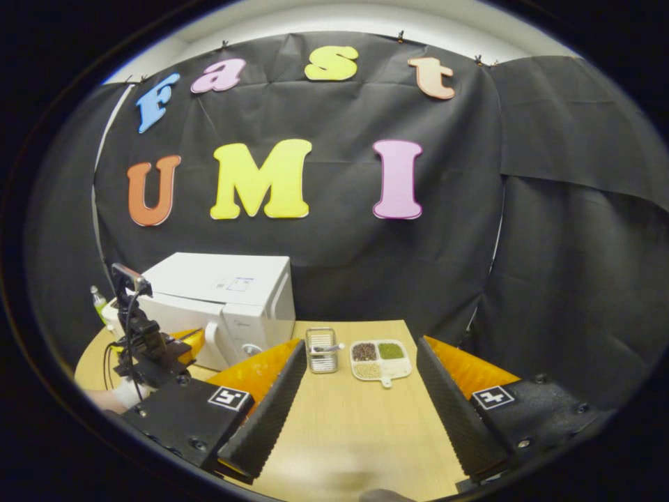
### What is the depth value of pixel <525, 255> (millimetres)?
Approx. 587 millimetres.

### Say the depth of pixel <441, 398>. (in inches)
Approx. 2.8 inches.

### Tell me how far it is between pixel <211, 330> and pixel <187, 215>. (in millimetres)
Approx. 510 millimetres.

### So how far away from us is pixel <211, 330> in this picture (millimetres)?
Approx. 350 millimetres.

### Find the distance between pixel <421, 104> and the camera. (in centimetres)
Approx. 58.3 centimetres.

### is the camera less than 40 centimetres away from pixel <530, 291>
Nope.

